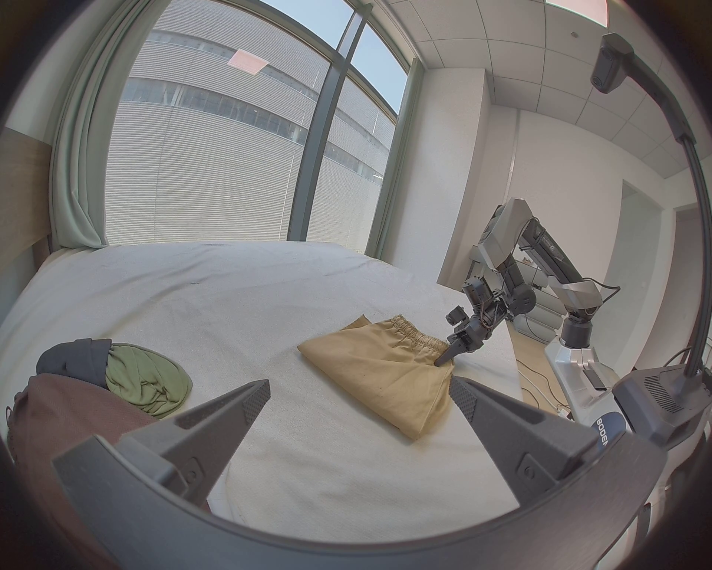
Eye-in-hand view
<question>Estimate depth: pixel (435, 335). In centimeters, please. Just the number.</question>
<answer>52.1</answer>
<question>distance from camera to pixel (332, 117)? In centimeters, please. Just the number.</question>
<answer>119.3</answer>
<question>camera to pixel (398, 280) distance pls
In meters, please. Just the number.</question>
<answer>1.018</answer>
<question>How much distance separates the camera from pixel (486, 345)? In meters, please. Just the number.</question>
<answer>0.534</answer>
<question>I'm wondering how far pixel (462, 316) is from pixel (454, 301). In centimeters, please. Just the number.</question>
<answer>57.7</answer>
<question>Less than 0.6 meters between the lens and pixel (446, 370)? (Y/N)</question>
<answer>Y</answer>
